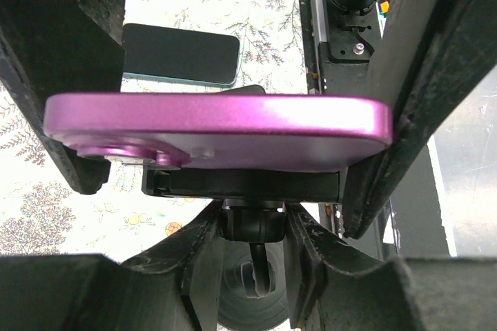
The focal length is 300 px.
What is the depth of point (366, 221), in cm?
8.3
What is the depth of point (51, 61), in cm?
7.5
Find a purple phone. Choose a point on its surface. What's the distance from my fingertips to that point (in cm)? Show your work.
Where the fingertips would meet: at (258, 206), depth ≈ 14.9 cm
Purple phone: at (186, 130), depth ≈ 5.2 cm
Ahead = object depth − fingertip depth = 5.2 − 14.9 = -9.7 cm
Right of the fingertips ≈ -1.1 cm
Down from the fingertips ≈ -2.5 cm
Total distance = √(ahead² + right² + down²) = √((-9.7)² + (-1.1)² + (-2.5)²) = 10.1 cm
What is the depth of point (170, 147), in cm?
6.1
